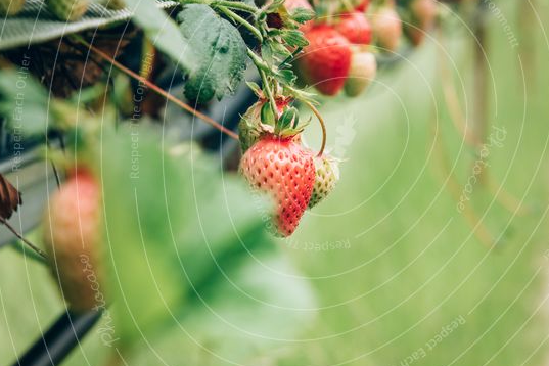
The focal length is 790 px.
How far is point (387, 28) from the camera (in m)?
0.684
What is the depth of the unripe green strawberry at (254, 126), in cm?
40.6
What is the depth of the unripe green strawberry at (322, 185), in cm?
44.7
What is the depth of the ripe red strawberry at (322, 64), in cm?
49.5
